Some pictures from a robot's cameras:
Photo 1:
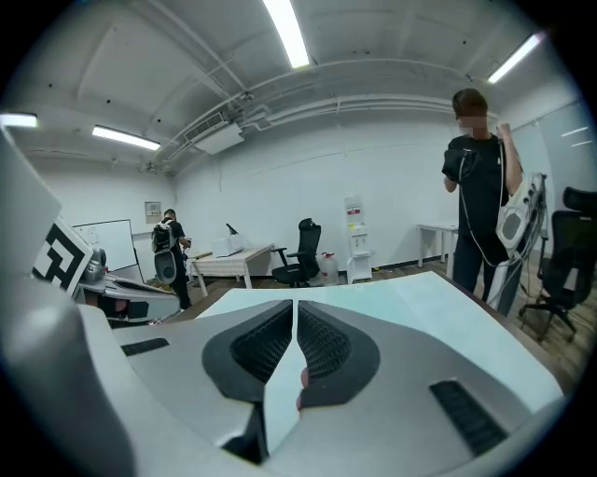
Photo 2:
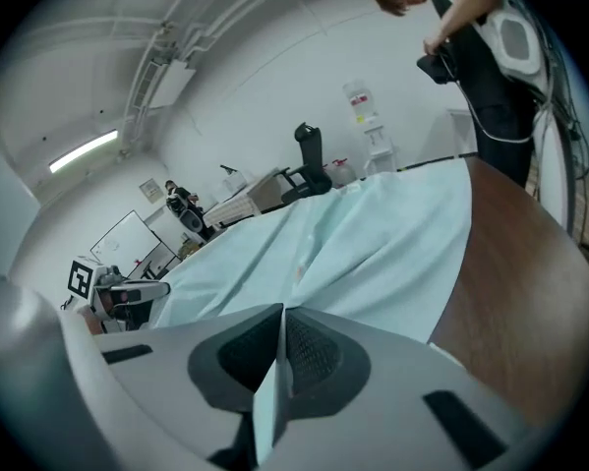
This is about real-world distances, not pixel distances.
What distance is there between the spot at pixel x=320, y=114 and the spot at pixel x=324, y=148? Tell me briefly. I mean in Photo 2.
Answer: That's roughly 0.46 m.
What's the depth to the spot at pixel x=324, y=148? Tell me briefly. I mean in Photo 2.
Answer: 1.87 m or so.
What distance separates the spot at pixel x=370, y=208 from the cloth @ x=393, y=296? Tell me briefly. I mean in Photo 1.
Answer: The distance is about 1.98 m.
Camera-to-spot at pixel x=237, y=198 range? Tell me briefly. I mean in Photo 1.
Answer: Roughly 2.66 m from the viewpoint.
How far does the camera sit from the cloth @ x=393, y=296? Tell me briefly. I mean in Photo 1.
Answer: Estimated at 0.42 m.
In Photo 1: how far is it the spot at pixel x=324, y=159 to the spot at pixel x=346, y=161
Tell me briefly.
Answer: About 0.36 m.
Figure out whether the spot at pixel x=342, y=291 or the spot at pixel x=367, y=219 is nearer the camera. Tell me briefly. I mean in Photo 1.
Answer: The spot at pixel x=342, y=291 is the nearer one.
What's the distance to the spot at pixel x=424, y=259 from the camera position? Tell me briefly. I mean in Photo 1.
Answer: Maybe 1.93 m.
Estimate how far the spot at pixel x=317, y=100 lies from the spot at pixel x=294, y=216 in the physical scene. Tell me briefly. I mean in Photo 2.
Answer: About 1.94 m, straight-line.
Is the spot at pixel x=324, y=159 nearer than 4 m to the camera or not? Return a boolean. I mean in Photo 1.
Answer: true
